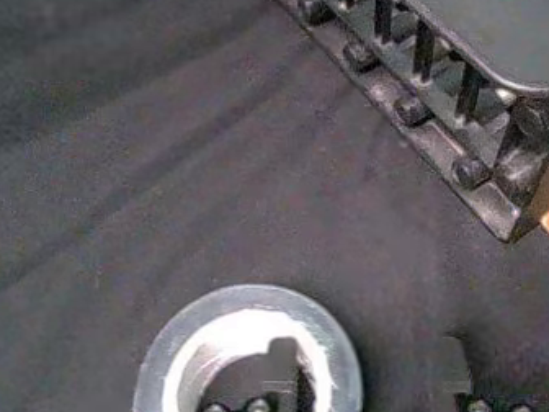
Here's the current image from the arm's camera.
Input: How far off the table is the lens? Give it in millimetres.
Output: 193 mm
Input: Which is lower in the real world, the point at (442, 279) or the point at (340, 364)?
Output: The point at (442, 279)
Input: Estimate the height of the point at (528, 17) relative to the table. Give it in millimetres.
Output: 87 mm
